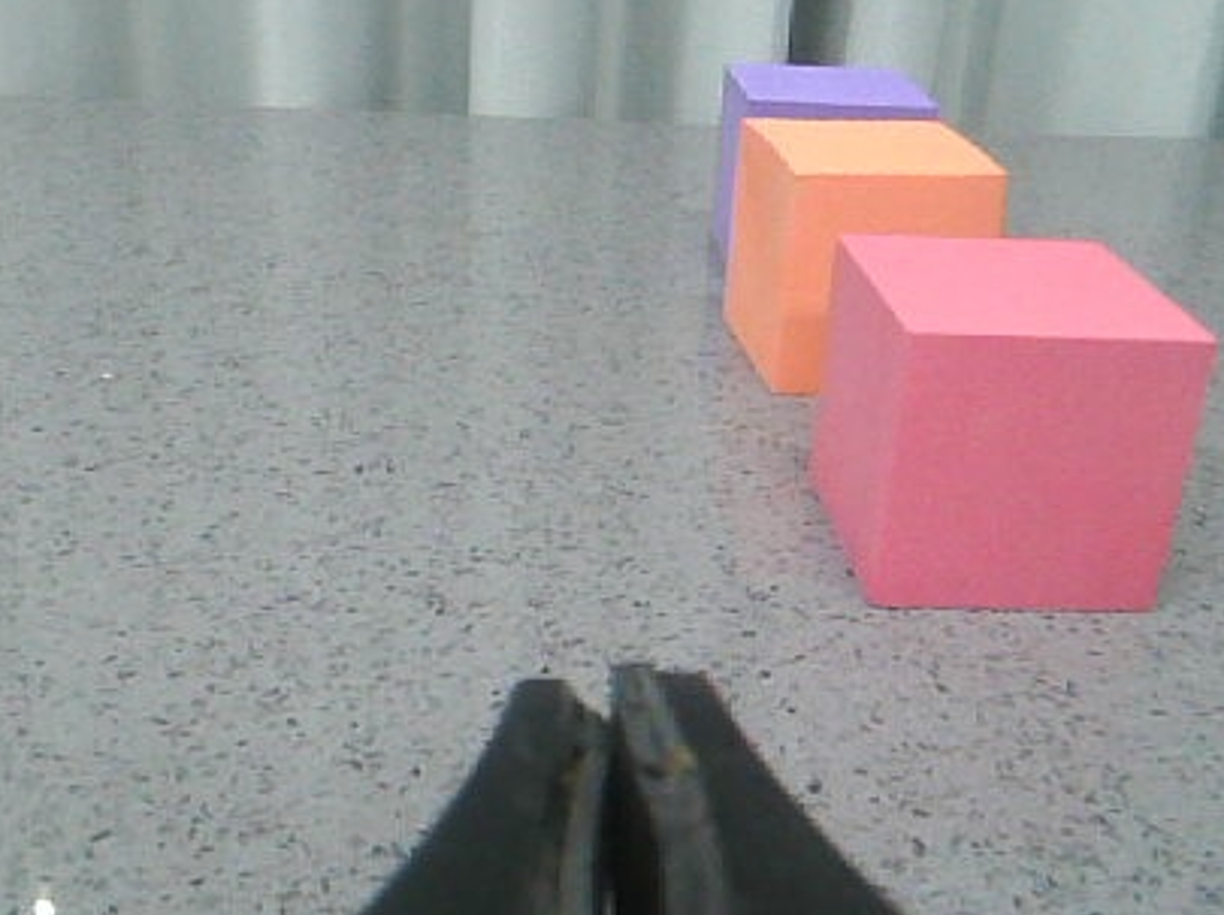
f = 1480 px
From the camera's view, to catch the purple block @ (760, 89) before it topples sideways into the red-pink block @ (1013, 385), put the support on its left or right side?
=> right
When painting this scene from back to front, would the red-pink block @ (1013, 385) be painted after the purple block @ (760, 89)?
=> yes
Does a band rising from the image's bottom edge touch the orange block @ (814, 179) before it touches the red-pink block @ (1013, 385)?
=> no
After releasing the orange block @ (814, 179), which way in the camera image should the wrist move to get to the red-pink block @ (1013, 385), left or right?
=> right
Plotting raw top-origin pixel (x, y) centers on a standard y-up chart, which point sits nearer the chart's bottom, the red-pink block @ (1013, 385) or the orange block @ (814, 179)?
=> the orange block
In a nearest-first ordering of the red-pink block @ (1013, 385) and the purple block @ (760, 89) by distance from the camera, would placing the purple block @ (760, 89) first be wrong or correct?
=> wrong
